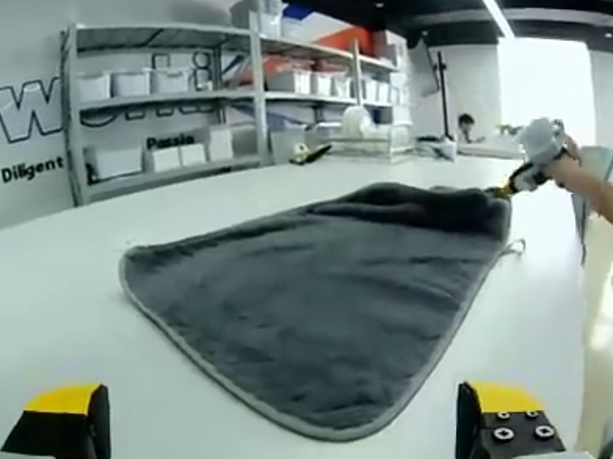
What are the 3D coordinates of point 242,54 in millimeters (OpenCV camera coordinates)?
(-637, -1842, 3088)

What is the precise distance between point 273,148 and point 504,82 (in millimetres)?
4649

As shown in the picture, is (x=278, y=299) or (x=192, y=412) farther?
(x=278, y=299)

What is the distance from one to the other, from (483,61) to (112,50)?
575.7 cm

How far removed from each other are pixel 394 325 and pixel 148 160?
253.0 centimetres

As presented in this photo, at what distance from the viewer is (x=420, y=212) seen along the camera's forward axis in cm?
48.8

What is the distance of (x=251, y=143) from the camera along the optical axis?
2983 mm

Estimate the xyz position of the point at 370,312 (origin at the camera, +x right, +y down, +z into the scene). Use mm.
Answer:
(53, 68, 264)

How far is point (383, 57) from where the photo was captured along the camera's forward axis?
15.706 ft

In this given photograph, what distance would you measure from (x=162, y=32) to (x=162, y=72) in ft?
1.142

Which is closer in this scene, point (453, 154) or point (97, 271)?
point (97, 271)

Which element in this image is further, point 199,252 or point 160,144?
point 160,144

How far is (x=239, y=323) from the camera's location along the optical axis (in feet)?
0.831

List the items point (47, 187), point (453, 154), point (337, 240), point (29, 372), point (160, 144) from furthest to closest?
point (160, 144) → point (47, 187) → point (453, 154) → point (337, 240) → point (29, 372)

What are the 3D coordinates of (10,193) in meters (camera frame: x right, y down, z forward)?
(-2.160, -0.303, 1.711)

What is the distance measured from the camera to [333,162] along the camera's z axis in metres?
1.459

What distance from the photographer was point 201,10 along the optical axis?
2.670 m

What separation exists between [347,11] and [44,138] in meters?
4.062

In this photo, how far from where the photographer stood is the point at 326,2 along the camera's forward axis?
11.820 feet

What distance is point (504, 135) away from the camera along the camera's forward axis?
3.166 metres

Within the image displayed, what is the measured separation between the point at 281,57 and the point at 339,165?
9.087ft

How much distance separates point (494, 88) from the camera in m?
4.859

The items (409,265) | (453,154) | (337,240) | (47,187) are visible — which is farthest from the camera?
(47,187)
